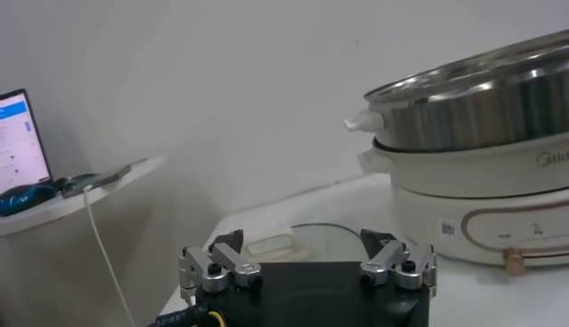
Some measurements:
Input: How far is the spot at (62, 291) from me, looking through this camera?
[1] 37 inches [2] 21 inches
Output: [1]
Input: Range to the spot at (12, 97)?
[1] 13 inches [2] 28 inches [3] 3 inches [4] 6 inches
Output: [2]
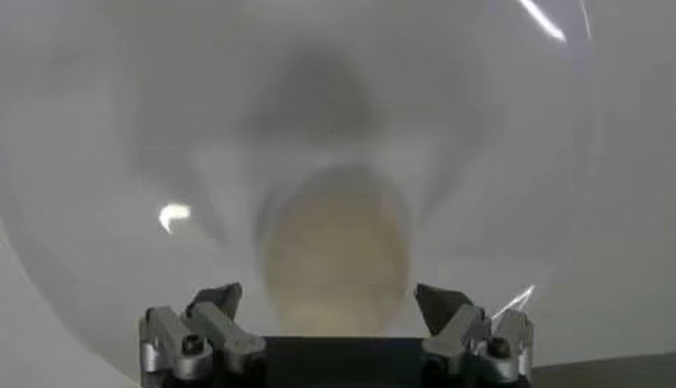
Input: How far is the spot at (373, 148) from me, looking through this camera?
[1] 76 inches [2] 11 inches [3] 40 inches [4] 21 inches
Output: [2]
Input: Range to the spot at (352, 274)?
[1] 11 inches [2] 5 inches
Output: [1]
